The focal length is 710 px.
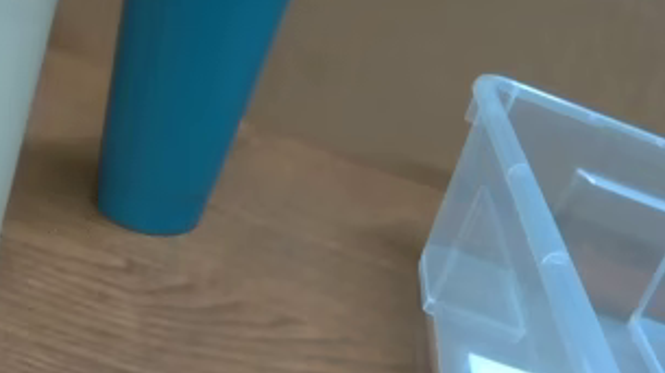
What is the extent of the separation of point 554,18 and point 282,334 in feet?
1.127

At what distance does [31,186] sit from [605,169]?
0.369 meters

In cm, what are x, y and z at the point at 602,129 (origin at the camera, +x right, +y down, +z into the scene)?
(17.8, -3.7, 47.2)

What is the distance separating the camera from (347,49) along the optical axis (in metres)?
0.586

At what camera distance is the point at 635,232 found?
0.498m

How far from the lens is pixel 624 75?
0.580m

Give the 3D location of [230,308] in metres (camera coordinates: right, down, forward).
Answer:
(-0.056, 0.067, 0.384)

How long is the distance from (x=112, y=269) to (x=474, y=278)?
19.4cm

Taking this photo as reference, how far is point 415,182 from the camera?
0.627 meters

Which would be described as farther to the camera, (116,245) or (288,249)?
(288,249)

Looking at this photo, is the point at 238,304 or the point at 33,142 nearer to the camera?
the point at 238,304

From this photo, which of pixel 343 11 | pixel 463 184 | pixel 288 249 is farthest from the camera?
pixel 343 11

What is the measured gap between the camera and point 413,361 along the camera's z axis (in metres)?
0.402

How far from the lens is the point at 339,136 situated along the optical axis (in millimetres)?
620

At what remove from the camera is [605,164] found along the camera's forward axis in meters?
0.481

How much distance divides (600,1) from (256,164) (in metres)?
0.293

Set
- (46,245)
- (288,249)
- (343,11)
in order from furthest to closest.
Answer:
(343,11) > (288,249) > (46,245)

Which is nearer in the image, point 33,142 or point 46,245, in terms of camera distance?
point 46,245

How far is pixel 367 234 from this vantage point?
1.679ft

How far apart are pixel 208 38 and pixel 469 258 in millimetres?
183

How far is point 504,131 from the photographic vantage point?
1.203 feet

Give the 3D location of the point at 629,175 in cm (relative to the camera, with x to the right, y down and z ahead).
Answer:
(20.0, -0.7, 48.3)

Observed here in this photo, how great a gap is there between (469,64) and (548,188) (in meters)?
0.142
